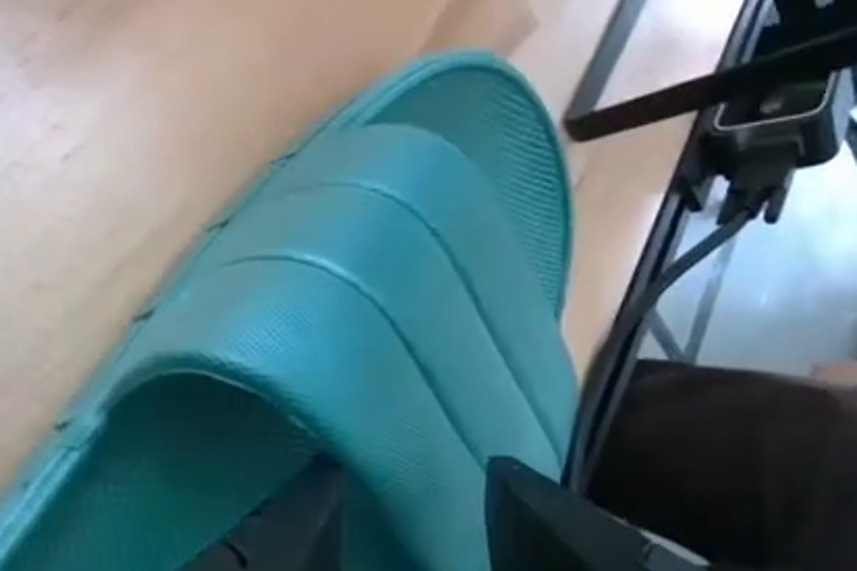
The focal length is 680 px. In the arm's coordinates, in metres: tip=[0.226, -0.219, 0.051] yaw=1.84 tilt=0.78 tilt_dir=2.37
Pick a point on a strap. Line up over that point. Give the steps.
Strap: at (382, 335)
Spot straight below the gripper: (427, 490)
Offset right in the image ≈ -0.008 m
Offset up in the image ≈ 0.025 m
Image right, in the arm's axes = (cos(yaw), sin(yaw)) = (cos(1.84), sin(1.84)) = (-0.266, 0.964)
Image up, in the arm's axes = (-sin(yaw), cos(yaw)) = (-0.964, -0.266)
Move = offset right · image right + offset up · image up = -0.008 · (-0.266, 0.964) + 0.025 · (-0.964, -0.266) = (-0.022, -0.014) m
New position = tip + move = (0.226, -0.219) + (-0.022, -0.014) = (0.204, -0.233) m
Length of the move = √((-0.022)² + (-0.014)²) = 0.026 m
Lined up before the move (within 0.02 m)? 0.026 ≥ 0.02, so no
